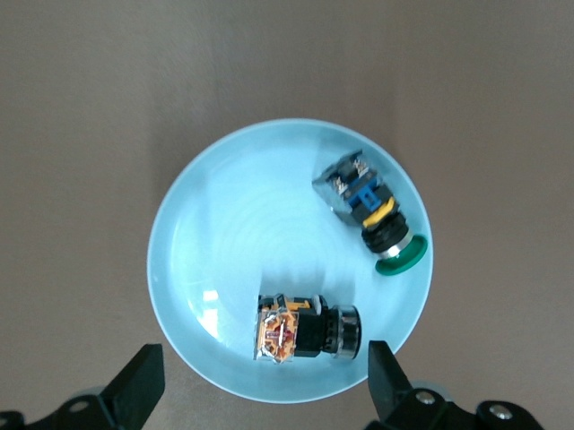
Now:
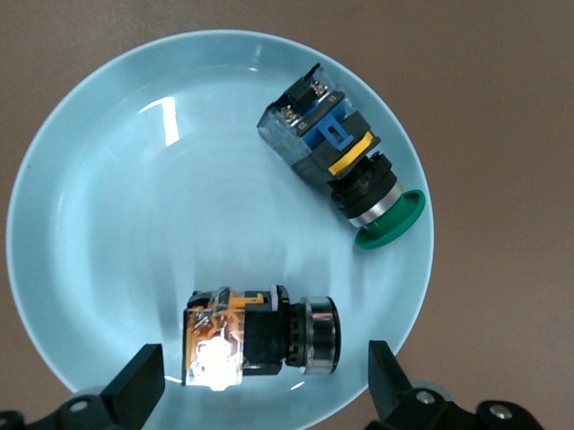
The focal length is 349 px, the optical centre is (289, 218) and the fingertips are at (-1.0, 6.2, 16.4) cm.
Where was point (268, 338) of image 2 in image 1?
[313, 332]
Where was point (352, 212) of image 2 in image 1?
[375, 250]
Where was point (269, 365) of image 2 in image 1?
[312, 350]
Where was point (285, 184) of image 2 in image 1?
[328, 224]
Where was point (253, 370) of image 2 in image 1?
[301, 353]
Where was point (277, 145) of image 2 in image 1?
[325, 198]
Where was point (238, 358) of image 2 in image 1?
[291, 344]
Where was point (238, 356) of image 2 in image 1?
[291, 343]
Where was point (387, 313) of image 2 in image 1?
[394, 320]
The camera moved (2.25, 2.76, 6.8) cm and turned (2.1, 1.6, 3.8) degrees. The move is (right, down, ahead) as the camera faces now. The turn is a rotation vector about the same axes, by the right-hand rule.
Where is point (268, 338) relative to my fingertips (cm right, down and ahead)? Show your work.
Match in image 1: (313, 332)
Lens distortion: small
Corrected for the turn = (313, 332) rotated by (-2.1, -1.6, -3.8) degrees = (311, 345)
Shift in x = 311 − 268 = 43 px
Pixels from centre = 311 − 289 = 22 px
Depth = (focal length × move right − pixels from centre × move ahead) / shift = (349 × 2.25 − 22 × 6.8) / 43 = (785.25 − 149.6) / 43 = 635.65 / 43 = 14.8 cm
Right of the camera = (x − centre x) × depth / focal length = (268 − 289) × 14.8 / 349 = -0.9 cm
Down from the camera = (y − centre y) × depth / focal length = (338 − 218) × 14.8 / 349 = 5.1 cm
From the fingertips = (right, down, depth) − fingertips = (-0.9, 5.1, 14.8) − (-1.0, 6.2, 16.4) = (0.1, -1.1, -1.6) cm
If I closed now, would that point be between the fingertips? maybe
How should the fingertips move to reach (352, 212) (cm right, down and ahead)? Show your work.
Match in image 1: (375, 250)
Lens distortion: small
Corrected for the turn = (375, 250) rotated by (-2.1, -1.6, -3.8) degrees = (367, 257)
Shift in y = 257 − 212 = 45 px
Pixels from centre = 257 − 218 = 39 px
Depth = (focal length × move down − pixels from centre × move ahead) / shift = (349 × 2.76 − 39 × 6.8) / 45 = (963.24 − 265.2) / 45 = 698.04 / 45 = 15.5 cm
Right of the camera = (x − centre x) × depth / focal length = (352 − 289) × 15.5 / 349 = 2.8 cm
Down from the camera = (y − centre y) × depth / focal length = (212 − 218) × 15.5 / 349 = -0.3 cm
From the fingertips = (right, down, depth) − fingertips = (2.8, -0.3, 15.5) − (-1.0, 6.2, 16.4) = (3.8, -6.5, -0.9) cm
If I closed now, would that point be between the fingertips? no
